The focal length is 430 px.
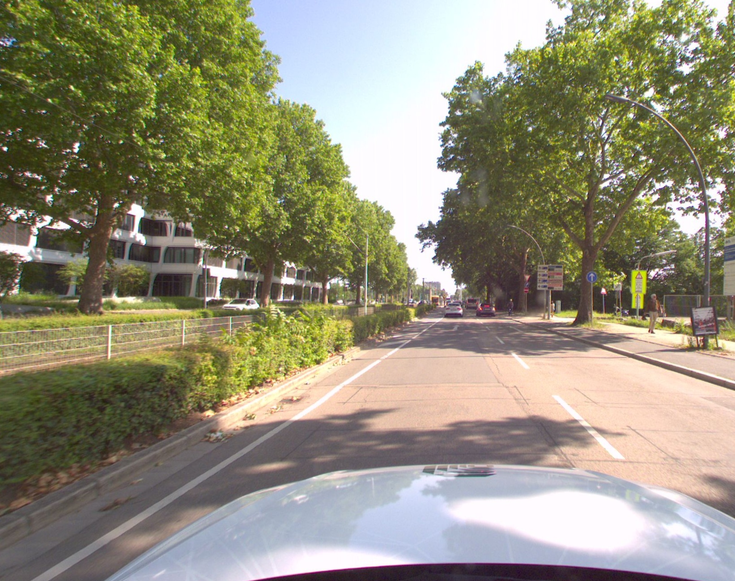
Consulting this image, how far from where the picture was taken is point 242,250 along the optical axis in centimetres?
4794

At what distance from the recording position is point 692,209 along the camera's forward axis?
15217mm

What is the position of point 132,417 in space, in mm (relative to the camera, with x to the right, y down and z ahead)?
(-2311, 1285, 4957)

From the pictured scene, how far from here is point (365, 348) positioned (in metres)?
15.2

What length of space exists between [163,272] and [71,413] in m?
64.0

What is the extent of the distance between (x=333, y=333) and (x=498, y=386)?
18.1 feet

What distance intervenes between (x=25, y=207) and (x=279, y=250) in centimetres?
2819

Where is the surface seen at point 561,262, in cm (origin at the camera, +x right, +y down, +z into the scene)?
(1863, -272, 3877)

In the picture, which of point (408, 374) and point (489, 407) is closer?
point (489, 407)

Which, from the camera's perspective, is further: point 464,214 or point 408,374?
point 464,214

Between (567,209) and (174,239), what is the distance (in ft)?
176

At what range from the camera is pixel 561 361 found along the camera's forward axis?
11.1m

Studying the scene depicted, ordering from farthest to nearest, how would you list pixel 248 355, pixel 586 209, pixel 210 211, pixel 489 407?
pixel 210 211
pixel 586 209
pixel 248 355
pixel 489 407

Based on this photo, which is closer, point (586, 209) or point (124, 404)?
point (124, 404)

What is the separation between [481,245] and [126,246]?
43476 mm

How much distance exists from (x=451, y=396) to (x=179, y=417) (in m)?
3.85

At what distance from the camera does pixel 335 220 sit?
53.3 m

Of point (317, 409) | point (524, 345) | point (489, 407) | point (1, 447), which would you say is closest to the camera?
point (1, 447)

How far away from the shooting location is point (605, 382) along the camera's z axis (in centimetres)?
828

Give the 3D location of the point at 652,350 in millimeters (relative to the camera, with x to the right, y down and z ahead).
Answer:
(9415, 1970, 12786)

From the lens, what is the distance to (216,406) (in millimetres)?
6684

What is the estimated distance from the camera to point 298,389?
859 centimetres

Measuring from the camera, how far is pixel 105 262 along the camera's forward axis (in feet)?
105
